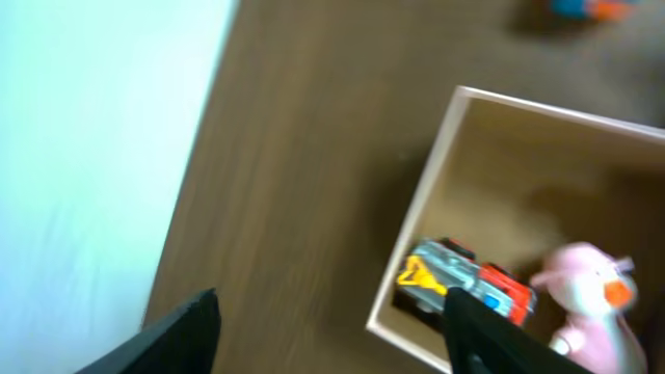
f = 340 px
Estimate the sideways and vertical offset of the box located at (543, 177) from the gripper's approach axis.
18.8 cm to the right, then 5.0 cm down.
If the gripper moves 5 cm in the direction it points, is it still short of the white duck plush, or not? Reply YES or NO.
YES.
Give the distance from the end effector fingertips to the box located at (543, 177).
28.0 cm.
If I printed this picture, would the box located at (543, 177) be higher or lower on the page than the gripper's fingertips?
Higher.
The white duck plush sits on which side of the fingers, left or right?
Right.
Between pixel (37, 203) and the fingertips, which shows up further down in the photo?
The fingertips.
